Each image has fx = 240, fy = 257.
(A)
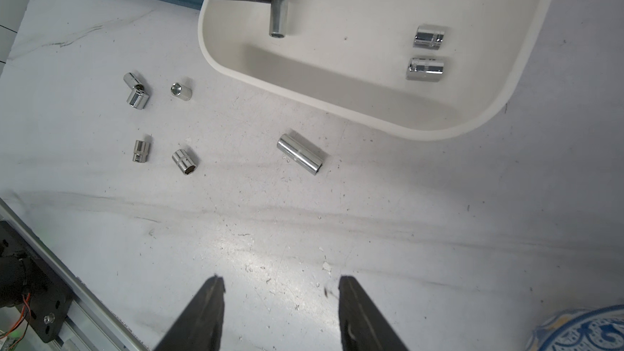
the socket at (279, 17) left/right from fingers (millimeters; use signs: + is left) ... 6
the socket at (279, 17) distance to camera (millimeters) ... 243
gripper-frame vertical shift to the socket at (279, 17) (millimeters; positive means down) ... -93
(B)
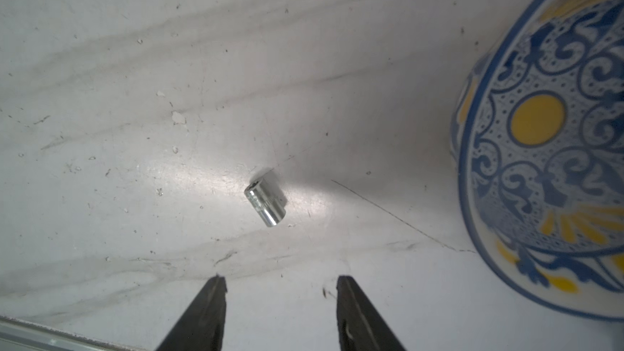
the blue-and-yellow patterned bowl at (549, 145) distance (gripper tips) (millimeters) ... 142
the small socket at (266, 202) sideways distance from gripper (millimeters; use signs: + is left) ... 10
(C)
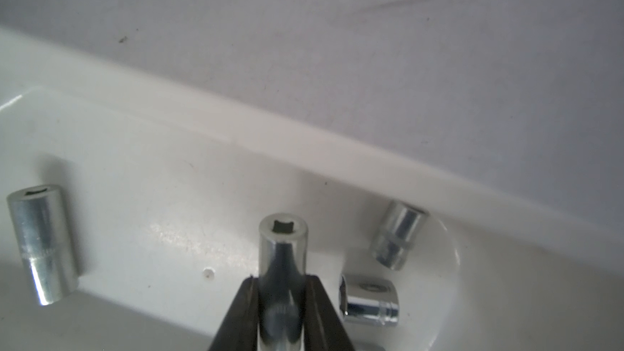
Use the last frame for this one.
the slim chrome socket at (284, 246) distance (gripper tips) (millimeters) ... 30
